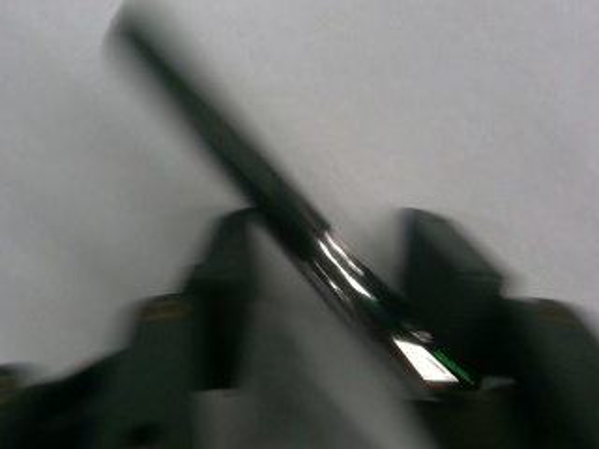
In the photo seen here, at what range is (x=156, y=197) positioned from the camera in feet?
0.36

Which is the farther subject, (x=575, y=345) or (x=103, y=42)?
(x=103, y=42)

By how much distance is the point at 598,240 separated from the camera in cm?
10.9

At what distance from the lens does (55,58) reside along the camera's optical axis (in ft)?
0.35

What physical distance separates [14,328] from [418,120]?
0.409ft

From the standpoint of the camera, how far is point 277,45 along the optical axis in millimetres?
106

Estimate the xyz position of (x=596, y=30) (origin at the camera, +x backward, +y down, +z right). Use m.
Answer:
(-0.106, -0.050, 0.076)

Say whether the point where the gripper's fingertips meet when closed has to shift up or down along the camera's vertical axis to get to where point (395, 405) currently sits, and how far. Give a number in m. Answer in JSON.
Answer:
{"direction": "down", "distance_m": 0.043}

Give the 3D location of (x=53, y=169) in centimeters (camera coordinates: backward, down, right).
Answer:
(-10.8, -1.5, -6.7)

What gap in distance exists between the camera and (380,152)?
0.11 metres

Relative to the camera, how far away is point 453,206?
0.357ft

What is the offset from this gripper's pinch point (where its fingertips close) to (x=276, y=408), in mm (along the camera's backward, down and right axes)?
(0, 45, -13)

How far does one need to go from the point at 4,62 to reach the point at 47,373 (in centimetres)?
8.6

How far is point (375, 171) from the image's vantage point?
0.354 ft

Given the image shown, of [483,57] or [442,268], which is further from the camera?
[483,57]

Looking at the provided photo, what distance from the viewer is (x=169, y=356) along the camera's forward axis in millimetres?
57

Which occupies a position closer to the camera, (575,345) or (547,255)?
(575,345)

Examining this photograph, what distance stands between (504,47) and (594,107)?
0.093 feet

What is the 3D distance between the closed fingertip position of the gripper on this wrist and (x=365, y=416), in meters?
0.05

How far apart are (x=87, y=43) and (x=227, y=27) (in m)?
0.04

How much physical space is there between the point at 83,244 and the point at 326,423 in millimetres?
83

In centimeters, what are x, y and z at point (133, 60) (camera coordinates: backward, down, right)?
(-10.6, -4.3, -4.4)

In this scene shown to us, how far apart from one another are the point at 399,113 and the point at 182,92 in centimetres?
5.7

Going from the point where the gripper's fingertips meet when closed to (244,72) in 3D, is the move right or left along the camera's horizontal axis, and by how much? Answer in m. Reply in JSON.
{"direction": "left", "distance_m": 0.021}

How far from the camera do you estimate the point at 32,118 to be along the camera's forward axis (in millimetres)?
107
